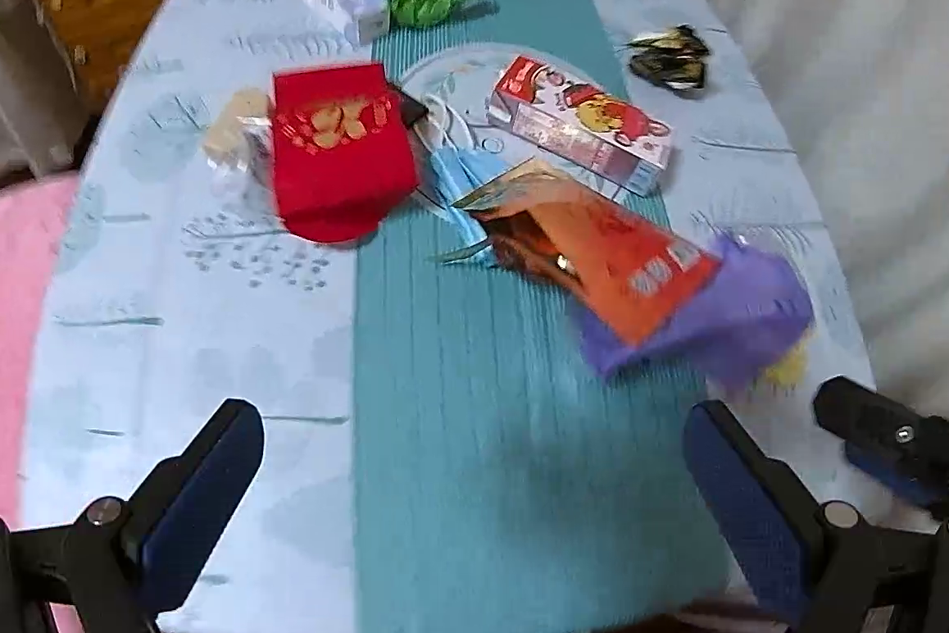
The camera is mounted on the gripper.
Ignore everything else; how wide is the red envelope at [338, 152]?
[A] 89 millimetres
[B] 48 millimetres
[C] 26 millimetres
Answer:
[A]
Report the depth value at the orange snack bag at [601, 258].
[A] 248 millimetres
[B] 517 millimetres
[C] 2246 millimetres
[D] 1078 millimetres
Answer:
[A]
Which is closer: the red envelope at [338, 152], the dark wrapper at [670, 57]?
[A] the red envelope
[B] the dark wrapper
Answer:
[A]
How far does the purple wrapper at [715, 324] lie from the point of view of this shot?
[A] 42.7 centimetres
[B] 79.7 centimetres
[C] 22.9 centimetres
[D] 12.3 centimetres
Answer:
[C]
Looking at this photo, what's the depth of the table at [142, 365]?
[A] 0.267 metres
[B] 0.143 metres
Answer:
[A]
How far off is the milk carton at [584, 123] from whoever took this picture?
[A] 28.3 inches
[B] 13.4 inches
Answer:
[B]
